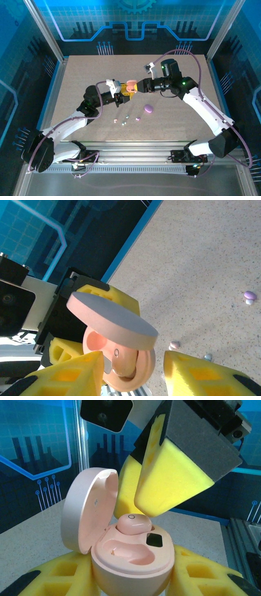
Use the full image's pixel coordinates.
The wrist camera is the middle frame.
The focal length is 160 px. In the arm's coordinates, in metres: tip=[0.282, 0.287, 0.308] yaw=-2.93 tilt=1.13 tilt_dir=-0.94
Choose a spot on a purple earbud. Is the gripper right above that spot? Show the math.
Purple earbud: at (249, 295)
Going straight down, the gripper lands at: (133, 359)
Offset right in the image ≈ 0.062 m
Offset up in the image ≈ 0.142 m
Image right, in the arm's axes = (cos(yaw), sin(yaw)) = (cos(-2.93), sin(-2.93)) = (-0.978, -0.210)
Image up, in the arm's axes = (-sin(yaw), cos(yaw)) = (0.210, -0.978)
Move = offset right · image right + offset up · image up = 0.062 · (-0.978, -0.210) + 0.142 · (0.210, -0.978) = (-0.031, -0.152) m
Goal = tip + move = (0.282, 0.287) + (-0.031, -0.152) = (0.251, 0.135) m
Length of the move = √((-0.031)² + (-0.152)²) = 0.155 m
Lined up (within 0.02 m)? 0.155 ≥ 0.02, so no
